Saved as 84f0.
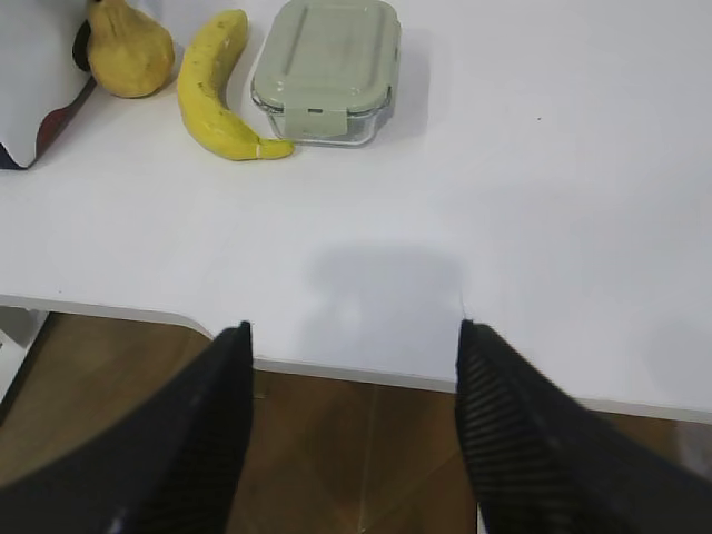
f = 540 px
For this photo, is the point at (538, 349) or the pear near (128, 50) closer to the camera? The point at (538, 349).
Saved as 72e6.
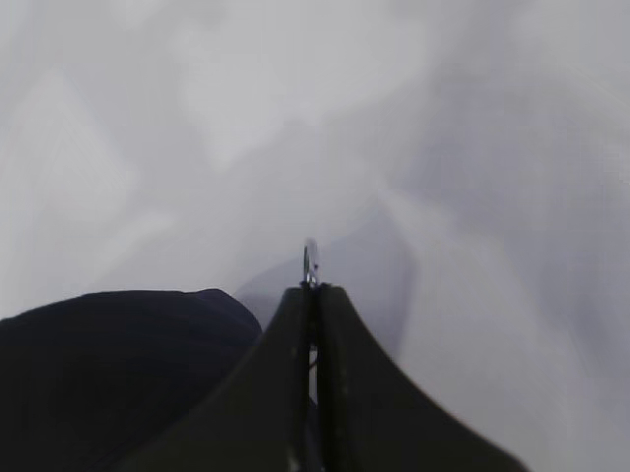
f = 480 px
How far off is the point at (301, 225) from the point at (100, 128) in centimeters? Approximately 22.6cm.
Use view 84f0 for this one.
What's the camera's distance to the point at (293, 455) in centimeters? Approximately 108.9cm.
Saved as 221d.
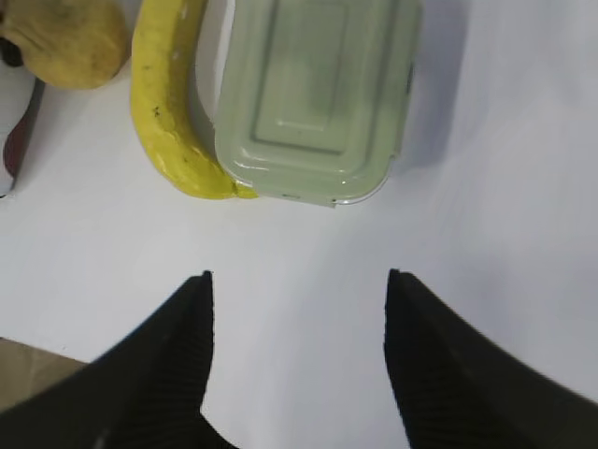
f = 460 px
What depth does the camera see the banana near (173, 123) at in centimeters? Approximately 29.3cm.
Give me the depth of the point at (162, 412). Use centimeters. Approximately 8.0cm.
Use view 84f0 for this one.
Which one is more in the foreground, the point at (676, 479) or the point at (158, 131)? The point at (676, 479).
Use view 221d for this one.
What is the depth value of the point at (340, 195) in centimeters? Approximately 24.6cm.
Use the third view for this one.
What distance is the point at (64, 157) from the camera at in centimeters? Approximately 34.6cm.
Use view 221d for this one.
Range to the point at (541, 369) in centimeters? Approximately 27.3cm.
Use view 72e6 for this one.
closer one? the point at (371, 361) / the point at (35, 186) The point at (371, 361).
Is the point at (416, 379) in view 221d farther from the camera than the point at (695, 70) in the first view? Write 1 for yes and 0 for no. 0
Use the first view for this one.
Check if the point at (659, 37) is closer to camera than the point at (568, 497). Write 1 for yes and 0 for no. 0
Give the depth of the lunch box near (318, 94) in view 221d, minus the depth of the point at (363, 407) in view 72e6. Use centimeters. 17.9cm.
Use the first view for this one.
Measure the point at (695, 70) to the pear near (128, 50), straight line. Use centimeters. Approximately 49.0cm.
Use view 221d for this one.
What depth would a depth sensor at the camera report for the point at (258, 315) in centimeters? Approximately 31.1cm.
